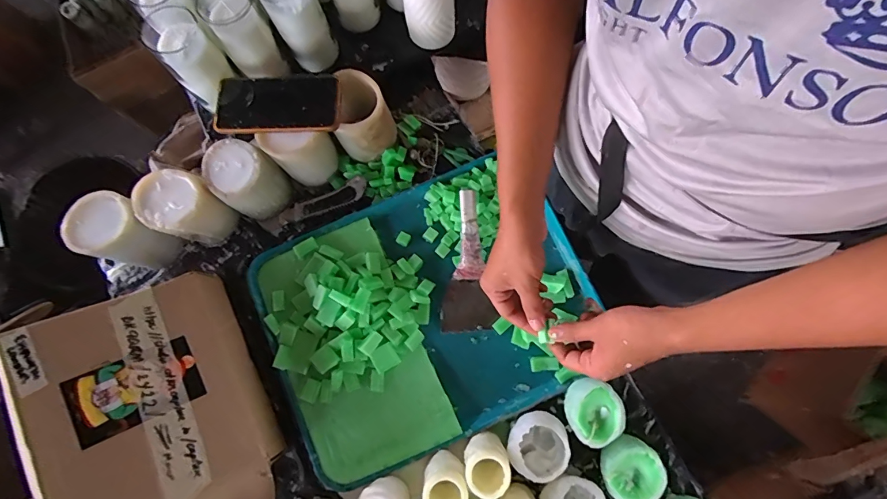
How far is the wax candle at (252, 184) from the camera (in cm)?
59.8
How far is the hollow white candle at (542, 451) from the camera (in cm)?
54.1
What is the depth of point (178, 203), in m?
0.55
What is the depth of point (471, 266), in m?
0.60
